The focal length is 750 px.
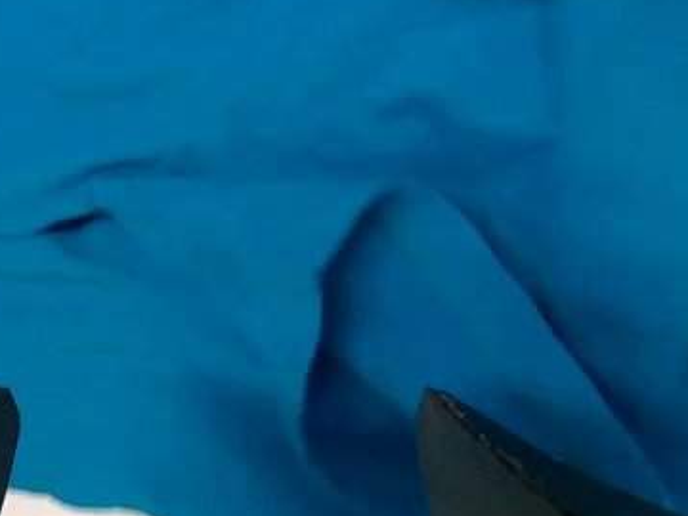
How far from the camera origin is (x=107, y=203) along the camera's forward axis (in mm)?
225

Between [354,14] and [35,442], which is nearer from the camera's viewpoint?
[354,14]

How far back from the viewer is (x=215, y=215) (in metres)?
0.215

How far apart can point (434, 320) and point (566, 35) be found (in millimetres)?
80

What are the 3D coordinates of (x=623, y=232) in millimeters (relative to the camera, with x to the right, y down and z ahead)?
(71, -6, 203)

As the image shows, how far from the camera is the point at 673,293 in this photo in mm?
201

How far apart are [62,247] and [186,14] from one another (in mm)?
84

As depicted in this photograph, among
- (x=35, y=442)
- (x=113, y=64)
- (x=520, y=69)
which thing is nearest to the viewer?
(x=520, y=69)

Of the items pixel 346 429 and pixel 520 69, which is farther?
pixel 346 429

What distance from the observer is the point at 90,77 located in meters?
0.227

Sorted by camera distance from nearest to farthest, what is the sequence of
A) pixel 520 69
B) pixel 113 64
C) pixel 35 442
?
pixel 520 69 → pixel 113 64 → pixel 35 442

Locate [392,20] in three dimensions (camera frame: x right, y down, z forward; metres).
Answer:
(0.012, -0.063, 0.207)

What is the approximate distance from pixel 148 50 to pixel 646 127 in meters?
0.138

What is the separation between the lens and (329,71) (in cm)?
21.1

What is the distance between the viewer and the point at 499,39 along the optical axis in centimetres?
20.2

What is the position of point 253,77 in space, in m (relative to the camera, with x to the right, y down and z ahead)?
(-0.026, -0.051, 0.214)

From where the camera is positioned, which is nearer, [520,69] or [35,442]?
[520,69]

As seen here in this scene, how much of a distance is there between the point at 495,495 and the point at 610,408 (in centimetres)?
11.4

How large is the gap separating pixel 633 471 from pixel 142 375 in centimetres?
15.1

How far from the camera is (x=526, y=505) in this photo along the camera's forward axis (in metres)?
0.095

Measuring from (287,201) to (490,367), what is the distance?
0.073 meters

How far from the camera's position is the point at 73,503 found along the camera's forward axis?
0.862 ft

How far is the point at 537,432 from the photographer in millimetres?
210
